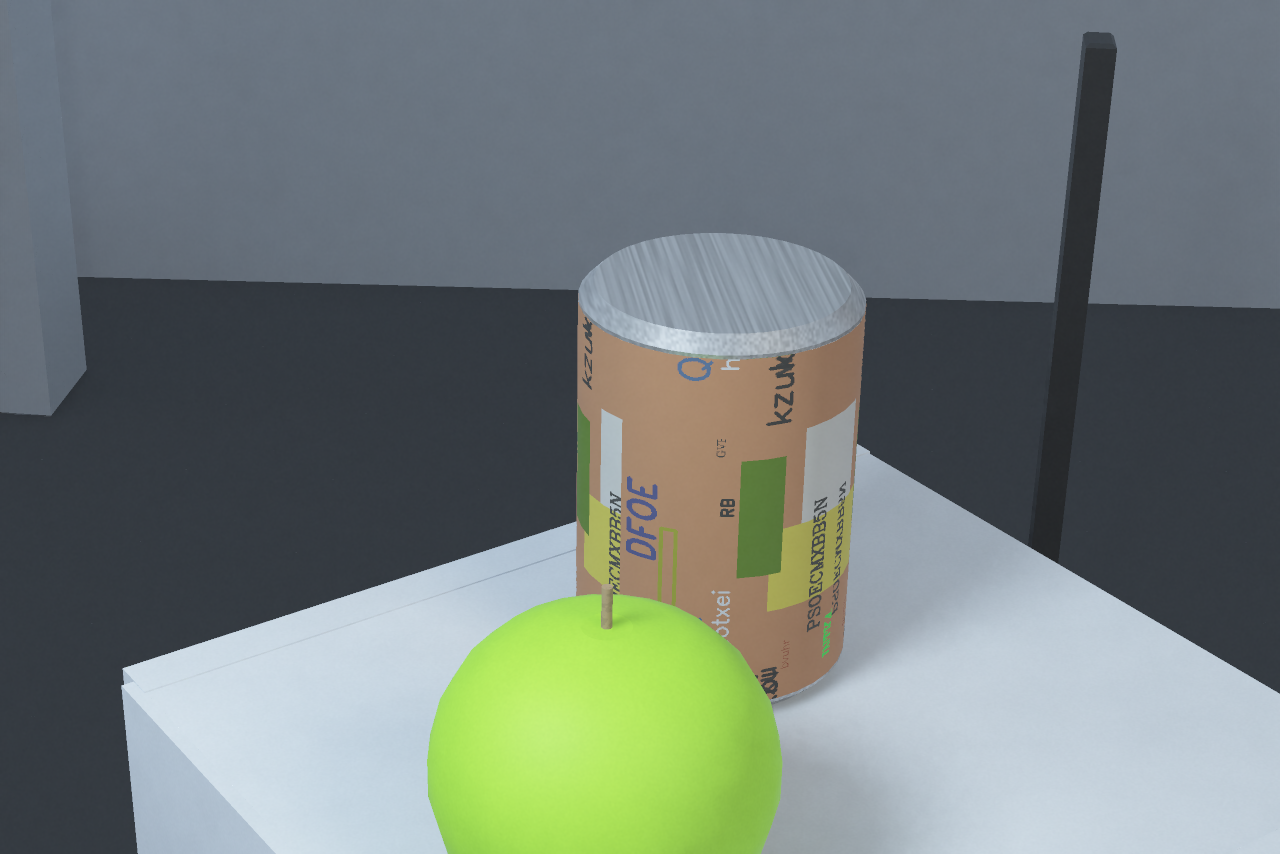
Along the camera's viewing axis, the can at 723,441 is 0.6 meters out.
Looking at the spot at pixel 479,760 and the spot at pixel 351,376, the one further back is the spot at pixel 351,376.
The spot at pixel 111,167 appears at a camera distance of 3.9 meters.
From where the picture was taken, the spot at pixel 337,797 is about 0.6 meters away.
Looking through the camera, the spot at pixel 1149,585 is about 3.1 meters away.
From the lens, the spot at pixel 594,515 is about 0.6 meters away.
